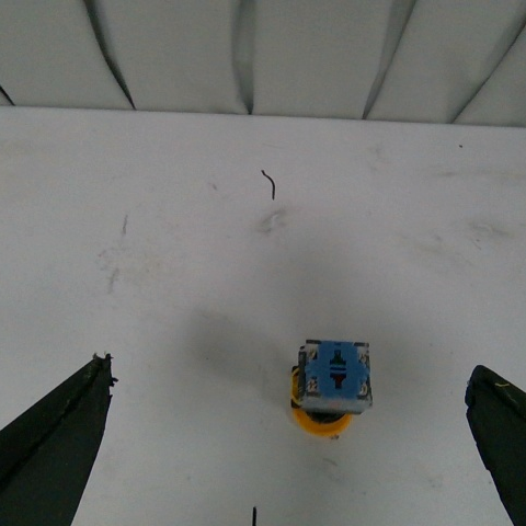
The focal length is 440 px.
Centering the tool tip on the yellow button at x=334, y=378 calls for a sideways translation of 1.4in to the right.
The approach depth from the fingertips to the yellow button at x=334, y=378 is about 3.1in.
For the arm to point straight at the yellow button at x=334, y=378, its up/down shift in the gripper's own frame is 3.2in down.
